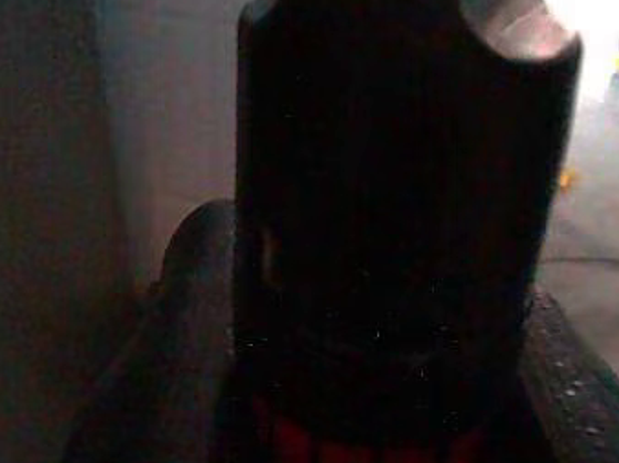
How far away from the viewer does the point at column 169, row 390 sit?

It's about 61 millimeters away.

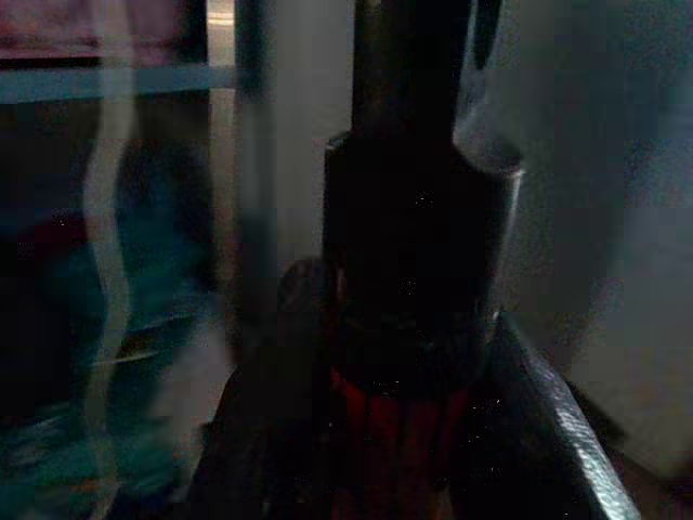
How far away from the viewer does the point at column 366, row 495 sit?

It's about 68 millimeters away.

